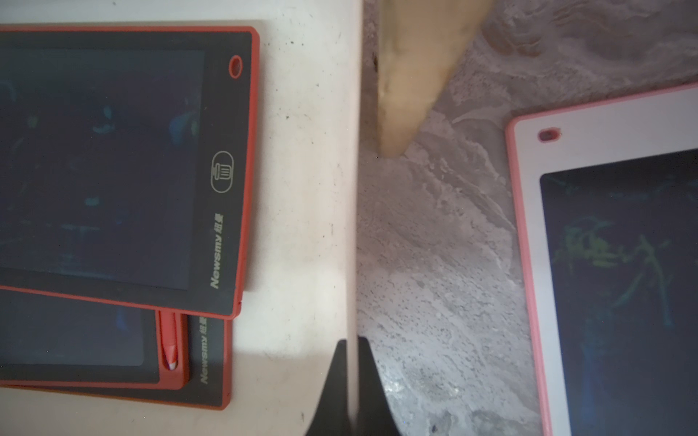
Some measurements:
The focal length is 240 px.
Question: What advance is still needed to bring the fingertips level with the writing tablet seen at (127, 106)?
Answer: 2.9 inches

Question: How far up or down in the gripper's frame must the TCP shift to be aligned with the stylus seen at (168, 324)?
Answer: 0.8 inches down

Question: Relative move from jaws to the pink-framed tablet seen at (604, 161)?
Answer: 5.0 inches right, then 2.2 inches up, then 2.3 inches forward

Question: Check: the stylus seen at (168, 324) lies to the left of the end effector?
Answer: yes

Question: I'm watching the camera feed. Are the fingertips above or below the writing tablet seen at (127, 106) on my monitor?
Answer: below

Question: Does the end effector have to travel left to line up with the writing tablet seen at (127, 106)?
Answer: yes

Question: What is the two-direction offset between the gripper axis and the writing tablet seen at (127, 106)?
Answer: 4.6 inches left, then 3.1 inches up

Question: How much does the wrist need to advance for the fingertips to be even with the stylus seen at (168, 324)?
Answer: 1.2 inches

